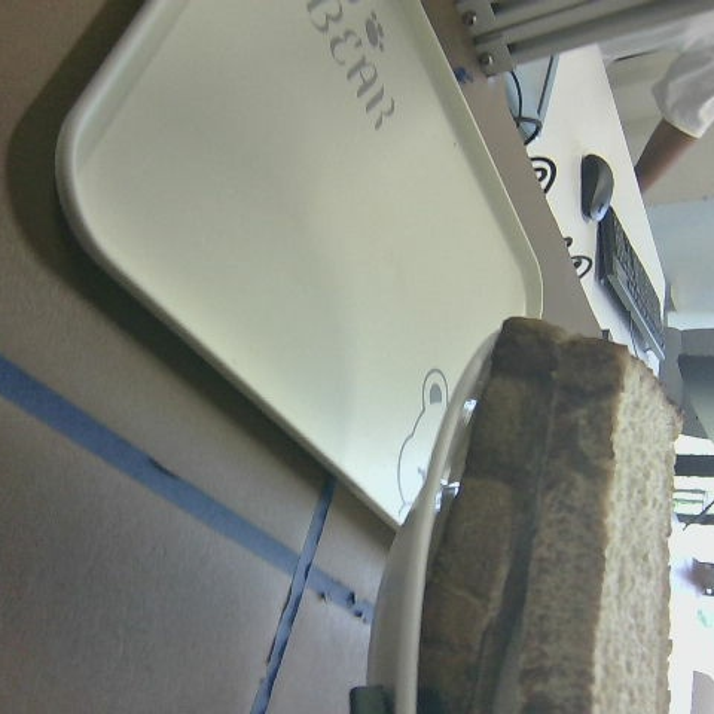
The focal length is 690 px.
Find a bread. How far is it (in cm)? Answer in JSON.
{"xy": [548, 586], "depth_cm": 14.3}
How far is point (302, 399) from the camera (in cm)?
31.3
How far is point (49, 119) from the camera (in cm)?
21.3
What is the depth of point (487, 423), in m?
0.170
